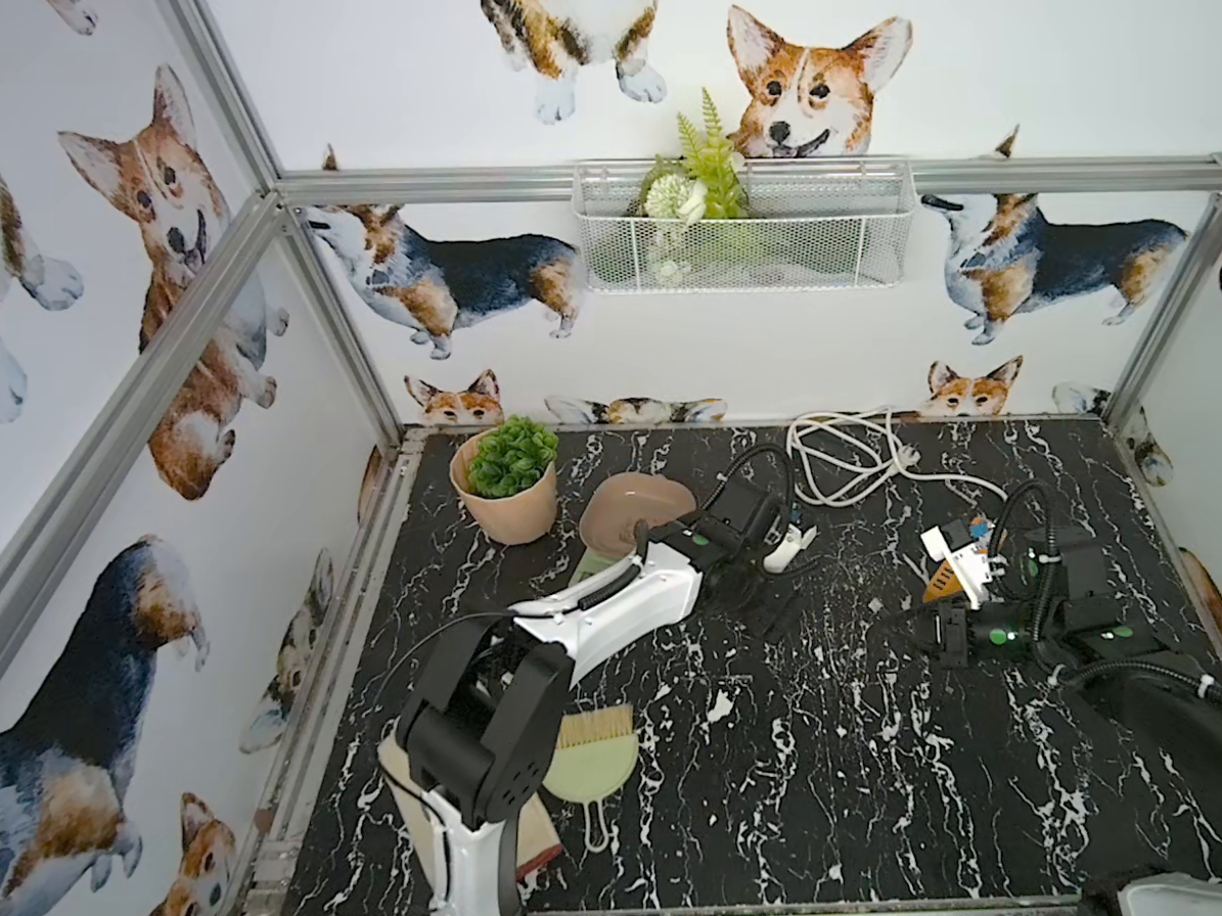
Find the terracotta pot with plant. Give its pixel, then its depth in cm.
(505, 475), 102.1 cm
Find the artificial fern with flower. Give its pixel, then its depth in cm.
(696, 191), 82.9 cm
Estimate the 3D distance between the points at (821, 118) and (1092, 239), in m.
0.416
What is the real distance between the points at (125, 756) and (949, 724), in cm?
85.0
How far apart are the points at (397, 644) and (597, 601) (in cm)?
54.8
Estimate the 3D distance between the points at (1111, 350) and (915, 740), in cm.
69.0
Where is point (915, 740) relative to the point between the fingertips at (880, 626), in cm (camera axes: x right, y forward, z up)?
5.9, 8.7, -15.1
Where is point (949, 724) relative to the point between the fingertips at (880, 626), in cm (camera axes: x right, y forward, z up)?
10.4, 10.4, -13.7
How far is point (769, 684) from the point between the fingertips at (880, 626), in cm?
20.2
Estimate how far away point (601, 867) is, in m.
0.823
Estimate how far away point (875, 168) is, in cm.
94.0
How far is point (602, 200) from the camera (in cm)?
93.9
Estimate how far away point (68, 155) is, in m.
0.653
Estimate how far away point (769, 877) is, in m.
0.811
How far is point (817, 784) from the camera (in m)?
0.875
